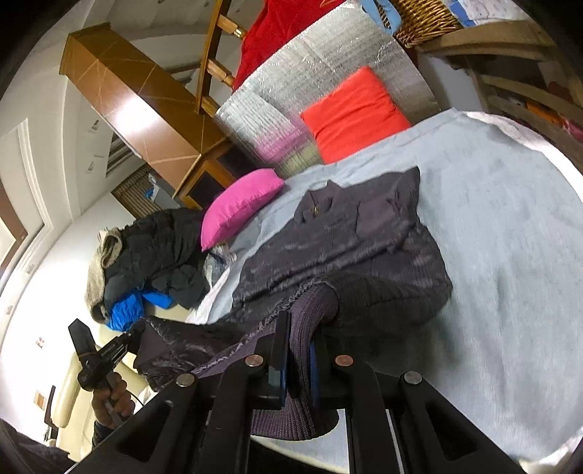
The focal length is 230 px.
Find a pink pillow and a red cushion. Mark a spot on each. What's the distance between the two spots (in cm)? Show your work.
Pink pillow: at (251, 191), depth ~ 75.1 cm
Red cushion: at (359, 114), depth ~ 70.3 cm
Offset in the image plane ~ 50.1 cm
Depth offset = 75.1 - 70.3 = 4.8 cm
Total distance = sqrt(offset in the image plane**2 + depth offset**2) = sqrt(50.1**2 + 4.8**2) = 50.3 cm
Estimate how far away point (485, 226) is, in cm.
21.9
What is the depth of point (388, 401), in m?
0.062
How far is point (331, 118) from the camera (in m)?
0.782
